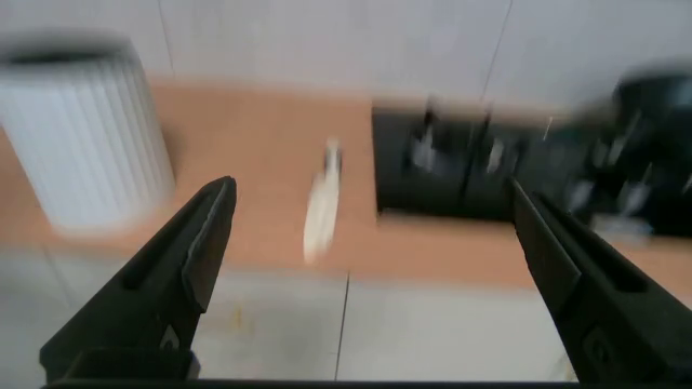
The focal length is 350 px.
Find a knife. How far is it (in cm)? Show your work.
Location: (322, 205)
Opposite edges: (308, 199), (338, 203)
Size in pixels = sqrt((338 - 308)^2 + (203 - 199)^2) = 30 px
True size: about 4.4 cm
Depth = focal length * true size / size in pixels = 350 * 4.4 / 30 = 51.3 cm
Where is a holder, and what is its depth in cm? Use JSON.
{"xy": [88, 129], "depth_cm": 36.3}
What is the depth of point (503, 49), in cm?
81.5
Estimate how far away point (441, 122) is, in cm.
73.5
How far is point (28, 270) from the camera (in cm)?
46.4
